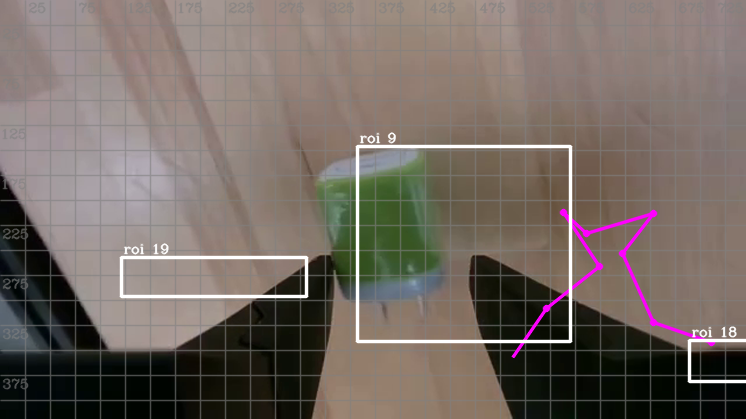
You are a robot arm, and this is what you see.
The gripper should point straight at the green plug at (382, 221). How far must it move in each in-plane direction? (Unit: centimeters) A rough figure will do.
left by 1 centimetre / up by 2 centimetres

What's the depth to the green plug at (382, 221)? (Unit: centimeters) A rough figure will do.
about 9 centimetres

